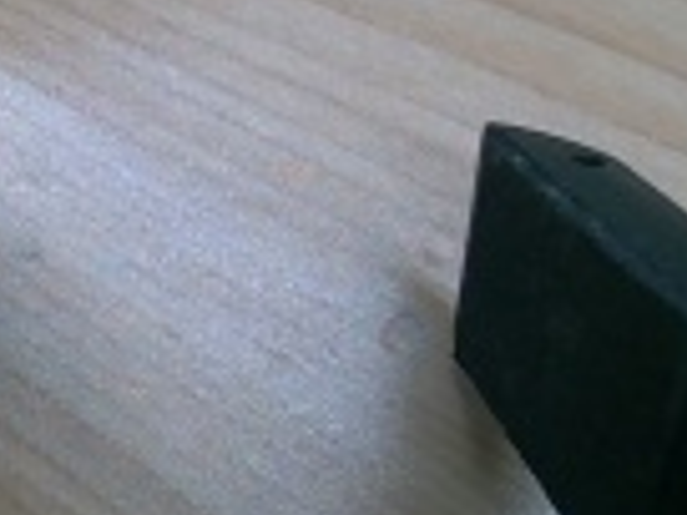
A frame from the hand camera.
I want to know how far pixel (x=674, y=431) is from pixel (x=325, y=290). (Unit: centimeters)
It's about 4.5 centimeters.
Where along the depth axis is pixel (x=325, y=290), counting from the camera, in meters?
Close to 0.113 meters.
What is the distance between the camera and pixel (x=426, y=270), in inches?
Maybe 4.6 inches.
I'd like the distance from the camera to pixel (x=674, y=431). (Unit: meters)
It's roughly 0.075 meters from the lens.
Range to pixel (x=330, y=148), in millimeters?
Its depth is about 120 millimeters.
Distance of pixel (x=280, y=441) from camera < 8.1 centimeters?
Nope
